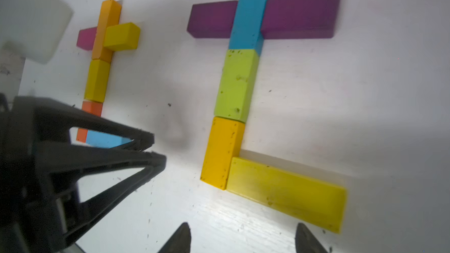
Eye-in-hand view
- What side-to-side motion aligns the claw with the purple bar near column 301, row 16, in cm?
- I need to move sideways to line up with the purple bar near column 301, row 16, and the move is 4.9 cm to the right.
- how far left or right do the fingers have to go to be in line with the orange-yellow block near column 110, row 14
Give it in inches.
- Taken left-right from the claw, the orange-yellow block near column 110, row 14 is located 8.0 in to the left.
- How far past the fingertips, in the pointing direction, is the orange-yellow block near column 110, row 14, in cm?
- Looking down the gripper's axis, the fingertips are behind the orange-yellow block near column 110, row 14 by 25.0 cm.
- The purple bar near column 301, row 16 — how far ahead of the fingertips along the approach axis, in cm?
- For the fingertips to be even with the purple bar near column 301, row 16, the arm must advance 10.1 cm.
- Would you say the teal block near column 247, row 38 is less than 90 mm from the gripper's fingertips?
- no
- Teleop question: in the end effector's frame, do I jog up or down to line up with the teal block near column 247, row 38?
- To aim directly at the teal block near column 247, row 38, the end effector must shift, in its own frame, up.
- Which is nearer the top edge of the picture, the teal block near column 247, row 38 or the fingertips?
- The teal block near column 247, row 38 is closer to the top edge than the fingertips.
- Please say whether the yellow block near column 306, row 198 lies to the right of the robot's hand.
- yes
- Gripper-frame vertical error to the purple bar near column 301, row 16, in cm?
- The up/down offset of the purple bar near column 301, row 16 from the tool axis, in the gripper frame, is 10.6 cm up.
